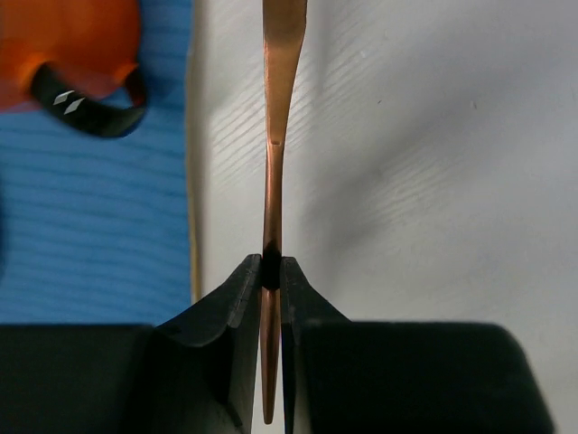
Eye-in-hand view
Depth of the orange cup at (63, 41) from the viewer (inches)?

It's about 5.0 in away.

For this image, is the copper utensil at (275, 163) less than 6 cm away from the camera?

No

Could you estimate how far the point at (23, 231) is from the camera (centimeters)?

23.1 cm, roughly.

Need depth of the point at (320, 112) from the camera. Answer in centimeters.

It's roughly 17.5 cm from the lens.

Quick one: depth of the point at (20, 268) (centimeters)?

Looks like 24.4 cm.

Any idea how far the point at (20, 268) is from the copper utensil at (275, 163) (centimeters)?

Roughly 22.0 cm.

